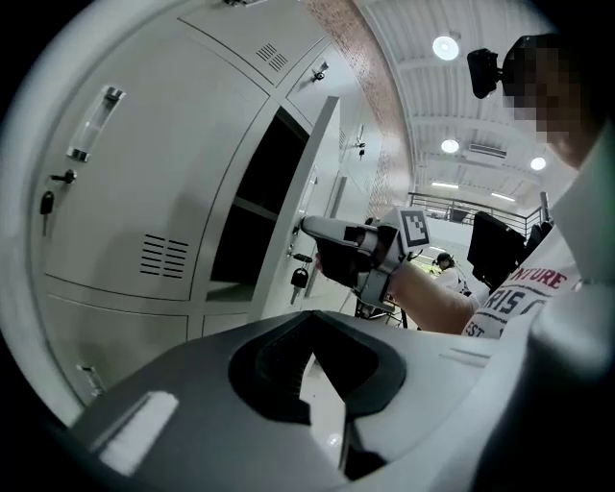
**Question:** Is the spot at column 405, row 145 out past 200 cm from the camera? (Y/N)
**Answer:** Y.

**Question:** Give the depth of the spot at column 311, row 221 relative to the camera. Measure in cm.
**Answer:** 19

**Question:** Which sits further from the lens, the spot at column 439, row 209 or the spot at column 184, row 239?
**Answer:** spot at column 439, row 209

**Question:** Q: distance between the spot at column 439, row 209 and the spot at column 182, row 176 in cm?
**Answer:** 663

